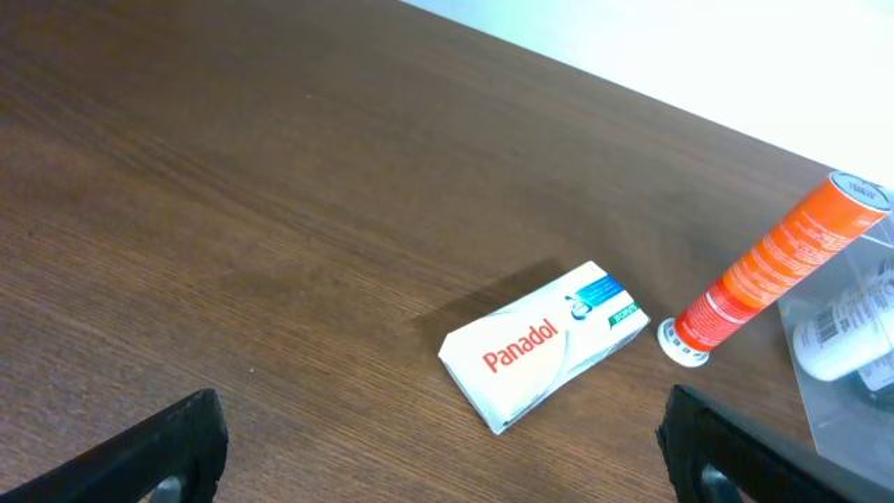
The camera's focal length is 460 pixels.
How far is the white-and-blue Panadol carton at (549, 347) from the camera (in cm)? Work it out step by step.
Real size ~ 5.0 cm
Endpoints: (517, 301), (572, 378)
Size in the image = sqrt((572 - 517)**2 + (378 - 301)**2) = 95 px
Depth = focal length * real size / size in the image = 460 * 5.0 / 95 = 24.2 cm
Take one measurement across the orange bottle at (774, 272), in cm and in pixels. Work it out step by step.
Real size ~ 2.7 cm
Endpoints: (753, 246), (788, 288)
Size in the image = sqrt((788 - 753)**2 + (288 - 246)**2) = 55 px
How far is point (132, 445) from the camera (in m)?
0.07
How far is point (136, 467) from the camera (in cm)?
6.9
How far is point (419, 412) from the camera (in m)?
0.23
